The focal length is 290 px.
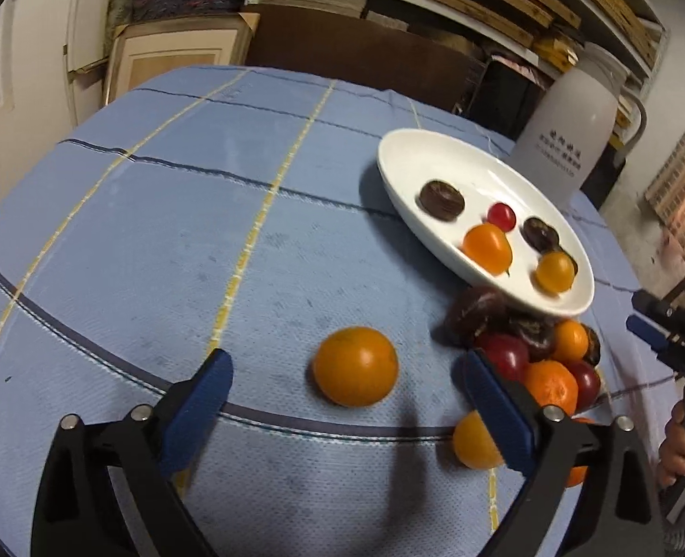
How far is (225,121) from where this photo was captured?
278 millimetres

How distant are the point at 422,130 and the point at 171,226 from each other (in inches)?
10.93

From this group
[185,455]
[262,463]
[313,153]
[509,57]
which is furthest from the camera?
[509,57]

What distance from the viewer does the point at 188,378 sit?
12.2 cm

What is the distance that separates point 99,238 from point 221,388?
0.493 feet

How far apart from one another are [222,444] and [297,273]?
10.7 centimetres

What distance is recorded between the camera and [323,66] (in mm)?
872

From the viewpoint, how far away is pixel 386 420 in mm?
134

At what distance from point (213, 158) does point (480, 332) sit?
0.823 ft

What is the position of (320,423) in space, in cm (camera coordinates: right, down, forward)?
(-1.0, 6.8, 12.6)

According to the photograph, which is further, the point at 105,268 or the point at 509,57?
the point at 509,57

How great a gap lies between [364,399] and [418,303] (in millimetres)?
87

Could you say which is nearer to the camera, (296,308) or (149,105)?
(296,308)

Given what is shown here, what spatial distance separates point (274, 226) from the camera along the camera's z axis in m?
0.20

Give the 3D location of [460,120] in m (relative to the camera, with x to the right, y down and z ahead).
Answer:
(0.247, -0.332, 0.516)

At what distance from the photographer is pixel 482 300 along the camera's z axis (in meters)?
0.15

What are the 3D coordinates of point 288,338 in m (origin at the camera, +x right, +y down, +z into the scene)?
(-0.029, 0.032, 0.150)

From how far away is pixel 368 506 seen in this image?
104mm

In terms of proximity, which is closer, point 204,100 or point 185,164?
point 185,164

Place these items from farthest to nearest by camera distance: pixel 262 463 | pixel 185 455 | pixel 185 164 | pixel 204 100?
1. pixel 204 100
2. pixel 185 164
3. pixel 262 463
4. pixel 185 455

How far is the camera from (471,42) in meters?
0.82

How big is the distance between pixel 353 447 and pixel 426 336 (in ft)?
0.27

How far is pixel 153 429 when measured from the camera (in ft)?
0.19
